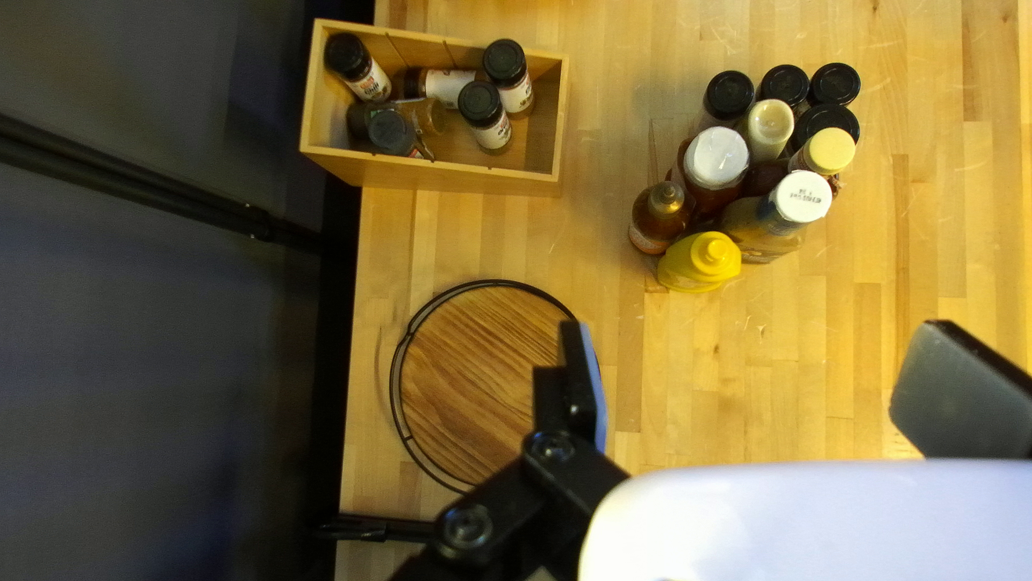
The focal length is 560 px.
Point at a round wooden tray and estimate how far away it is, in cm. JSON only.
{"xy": [481, 335], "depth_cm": 65.4}
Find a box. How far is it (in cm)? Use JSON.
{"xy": [442, 174], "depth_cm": 62.9}
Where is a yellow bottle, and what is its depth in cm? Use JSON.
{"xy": [700, 261], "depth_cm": 51.7}
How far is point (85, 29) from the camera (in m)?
0.518
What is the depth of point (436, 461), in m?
0.650
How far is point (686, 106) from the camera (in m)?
0.667
